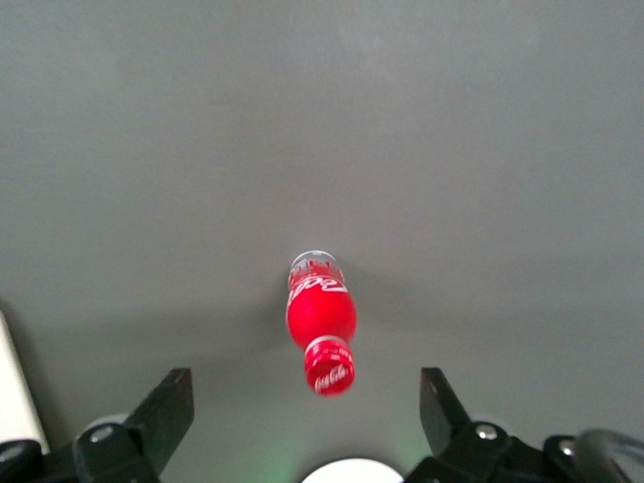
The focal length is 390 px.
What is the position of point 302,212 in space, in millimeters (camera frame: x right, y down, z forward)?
(-23, -28, 372)

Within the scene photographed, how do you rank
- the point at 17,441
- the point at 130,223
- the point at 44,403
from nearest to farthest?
the point at 17,441
the point at 130,223
the point at 44,403

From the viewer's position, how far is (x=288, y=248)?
0.38 m

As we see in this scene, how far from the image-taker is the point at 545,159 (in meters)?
0.38

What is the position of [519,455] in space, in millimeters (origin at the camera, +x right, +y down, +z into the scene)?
(46, 51, 92)

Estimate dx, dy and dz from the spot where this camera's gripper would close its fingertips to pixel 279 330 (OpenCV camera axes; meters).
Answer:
(-0.038, 0.037, 0.240)

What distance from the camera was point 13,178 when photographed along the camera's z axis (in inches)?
13.40

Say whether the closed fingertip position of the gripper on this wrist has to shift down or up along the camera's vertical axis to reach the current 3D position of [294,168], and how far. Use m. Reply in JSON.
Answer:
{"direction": "up", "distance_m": 0.122}

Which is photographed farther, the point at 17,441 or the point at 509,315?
the point at 509,315

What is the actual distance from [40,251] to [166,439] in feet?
1.06

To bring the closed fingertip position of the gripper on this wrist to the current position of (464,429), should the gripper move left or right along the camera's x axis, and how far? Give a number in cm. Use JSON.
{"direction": "right", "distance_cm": 4.5}

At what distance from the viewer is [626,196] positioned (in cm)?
40.1

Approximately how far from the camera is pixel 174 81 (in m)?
0.34

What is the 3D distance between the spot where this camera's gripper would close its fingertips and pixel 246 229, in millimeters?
234

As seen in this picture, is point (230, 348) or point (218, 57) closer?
point (218, 57)

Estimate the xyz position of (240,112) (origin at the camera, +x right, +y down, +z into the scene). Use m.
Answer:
(-0.077, -0.117, 0.347)

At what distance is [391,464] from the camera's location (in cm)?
44.2

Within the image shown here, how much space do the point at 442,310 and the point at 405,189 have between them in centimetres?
13.5

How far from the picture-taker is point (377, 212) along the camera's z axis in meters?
0.38

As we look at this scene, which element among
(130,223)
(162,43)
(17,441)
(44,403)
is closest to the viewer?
(17,441)

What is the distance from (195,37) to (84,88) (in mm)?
106

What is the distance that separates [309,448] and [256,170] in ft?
1.00

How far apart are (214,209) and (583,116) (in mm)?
370

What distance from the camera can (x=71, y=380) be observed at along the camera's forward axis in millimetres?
385

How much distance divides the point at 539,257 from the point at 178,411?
15.39 inches

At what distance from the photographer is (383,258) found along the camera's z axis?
1.277ft

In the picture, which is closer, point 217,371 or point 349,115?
point 349,115
